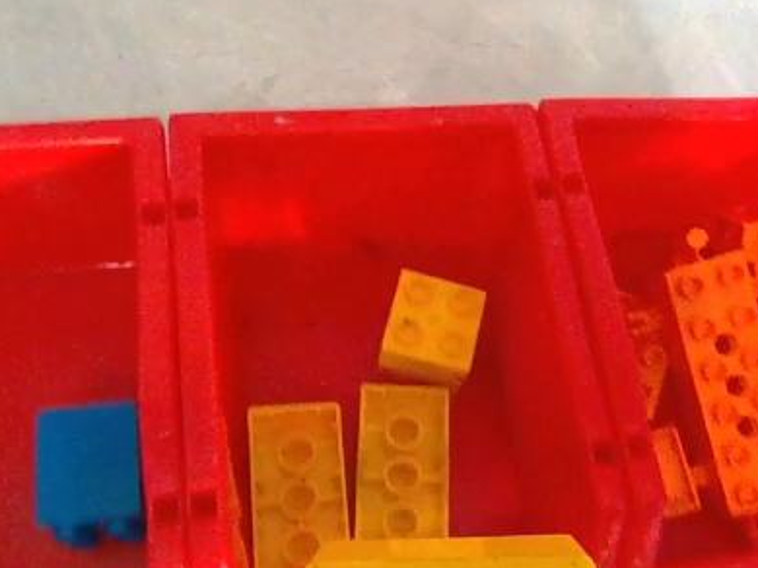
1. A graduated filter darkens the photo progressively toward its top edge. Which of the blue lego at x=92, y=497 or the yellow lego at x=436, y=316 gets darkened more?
the yellow lego
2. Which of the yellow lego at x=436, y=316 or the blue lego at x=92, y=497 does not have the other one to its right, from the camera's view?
the yellow lego
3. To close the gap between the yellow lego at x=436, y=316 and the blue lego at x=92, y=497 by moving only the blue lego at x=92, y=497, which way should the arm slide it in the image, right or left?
right
